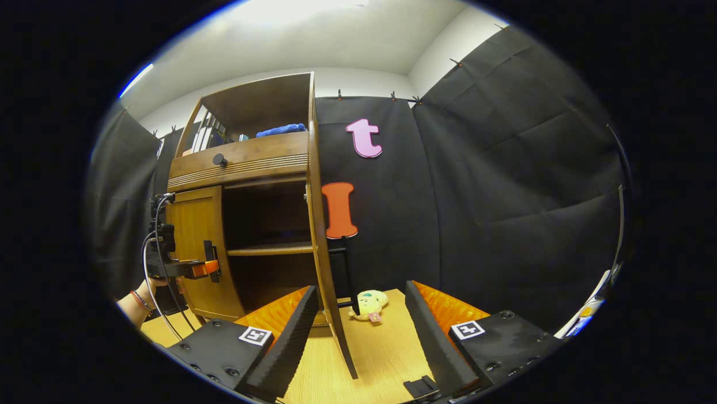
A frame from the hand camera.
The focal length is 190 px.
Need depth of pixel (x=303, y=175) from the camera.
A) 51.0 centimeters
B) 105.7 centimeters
A) 51.0 centimeters
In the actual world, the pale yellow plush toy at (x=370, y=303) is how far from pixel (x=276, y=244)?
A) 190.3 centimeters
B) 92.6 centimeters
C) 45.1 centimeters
C) 45.1 centimeters
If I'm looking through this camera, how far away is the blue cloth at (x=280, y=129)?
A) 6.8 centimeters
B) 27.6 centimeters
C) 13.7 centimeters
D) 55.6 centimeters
D) 55.6 centimeters
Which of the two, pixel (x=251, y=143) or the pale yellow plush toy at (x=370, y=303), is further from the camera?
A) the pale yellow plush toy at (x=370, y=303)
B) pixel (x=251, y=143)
A) the pale yellow plush toy at (x=370, y=303)
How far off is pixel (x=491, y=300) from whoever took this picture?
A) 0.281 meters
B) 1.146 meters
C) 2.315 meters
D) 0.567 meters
D) 0.567 meters
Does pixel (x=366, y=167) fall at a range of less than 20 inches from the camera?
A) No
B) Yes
A) No
